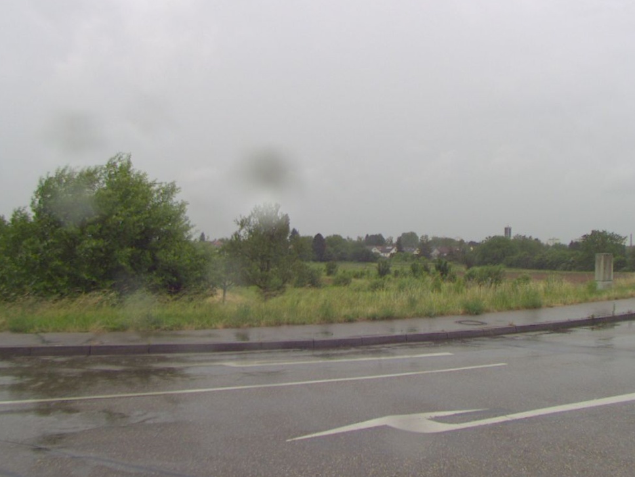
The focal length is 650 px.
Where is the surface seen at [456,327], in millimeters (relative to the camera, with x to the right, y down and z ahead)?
(2925, 1801, 13814)

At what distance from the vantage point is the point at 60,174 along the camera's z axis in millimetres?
24114

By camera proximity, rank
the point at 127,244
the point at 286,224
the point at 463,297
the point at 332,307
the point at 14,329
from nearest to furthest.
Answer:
the point at 14,329, the point at 332,307, the point at 463,297, the point at 127,244, the point at 286,224

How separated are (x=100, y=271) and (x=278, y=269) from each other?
27.0 metres

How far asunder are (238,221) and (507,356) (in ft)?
130

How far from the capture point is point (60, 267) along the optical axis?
810 inches

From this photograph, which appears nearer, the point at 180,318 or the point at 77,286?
the point at 180,318

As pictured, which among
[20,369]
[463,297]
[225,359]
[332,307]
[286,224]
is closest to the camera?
[20,369]

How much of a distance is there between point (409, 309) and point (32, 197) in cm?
1655

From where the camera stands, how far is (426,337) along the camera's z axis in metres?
13.1

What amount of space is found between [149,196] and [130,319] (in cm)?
986

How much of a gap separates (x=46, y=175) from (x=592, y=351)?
20.2 m

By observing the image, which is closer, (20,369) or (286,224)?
(20,369)

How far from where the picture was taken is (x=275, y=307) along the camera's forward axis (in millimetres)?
16032

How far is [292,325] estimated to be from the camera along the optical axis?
45.2ft

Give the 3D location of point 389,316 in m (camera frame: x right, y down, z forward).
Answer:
(1.68, 1.74, 15.18)

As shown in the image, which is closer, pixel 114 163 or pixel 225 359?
pixel 225 359

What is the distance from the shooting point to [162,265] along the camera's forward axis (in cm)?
2161

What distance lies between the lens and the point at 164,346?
1133 centimetres

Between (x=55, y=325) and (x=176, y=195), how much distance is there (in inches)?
471

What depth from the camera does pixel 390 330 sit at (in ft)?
49.8

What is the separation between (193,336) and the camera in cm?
1372

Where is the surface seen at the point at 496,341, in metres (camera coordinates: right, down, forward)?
(3.36, 1.86, 12.33)
